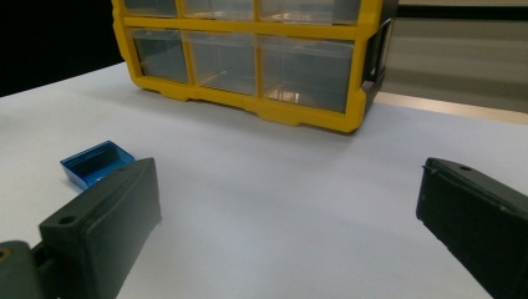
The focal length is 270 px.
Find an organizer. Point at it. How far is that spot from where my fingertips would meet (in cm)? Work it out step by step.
Where the fingertips would meet: pixel (285, 165), depth ≈ 11.2 cm
Organizer: pixel (280, 59), depth ≈ 32.8 cm
Forward = object depth - fingertip depth = 32.8 - 11.2 = 21.6 cm
Right of the fingertips ≈ 1.2 cm
Down from the fingertips ≈ -11.6 cm
Straight-line distance = √(forward² + right² + down²) = √(21.6² + 1.2² + (-11.6)²) = 24.5 cm
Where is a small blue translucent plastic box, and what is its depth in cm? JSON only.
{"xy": [86, 166], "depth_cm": 26.7}
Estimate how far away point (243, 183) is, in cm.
25.6
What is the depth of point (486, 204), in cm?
6.7
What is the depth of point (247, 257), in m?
0.189
